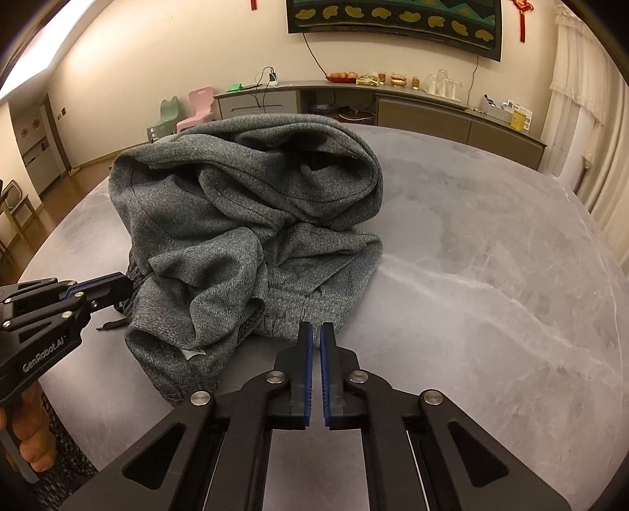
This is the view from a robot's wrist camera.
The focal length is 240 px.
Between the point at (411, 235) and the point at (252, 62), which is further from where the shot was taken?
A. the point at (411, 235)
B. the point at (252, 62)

B. the point at (252, 62)

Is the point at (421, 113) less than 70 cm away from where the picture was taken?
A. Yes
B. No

B. No

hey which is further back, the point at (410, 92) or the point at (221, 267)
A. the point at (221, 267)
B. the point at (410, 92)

B. the point at (410, 92)

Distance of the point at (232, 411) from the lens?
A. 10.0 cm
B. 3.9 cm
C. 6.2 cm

C. 6.2 cm

